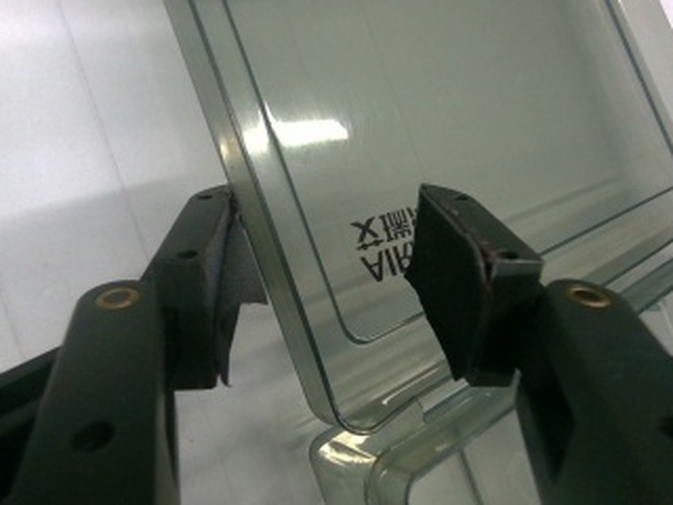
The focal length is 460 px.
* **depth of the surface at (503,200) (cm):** 16.8
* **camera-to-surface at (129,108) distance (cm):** 10.9
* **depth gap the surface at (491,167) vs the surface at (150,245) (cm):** 6.2
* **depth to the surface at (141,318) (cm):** 6.6
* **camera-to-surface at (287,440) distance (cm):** 11.5
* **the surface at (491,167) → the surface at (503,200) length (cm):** 1.3
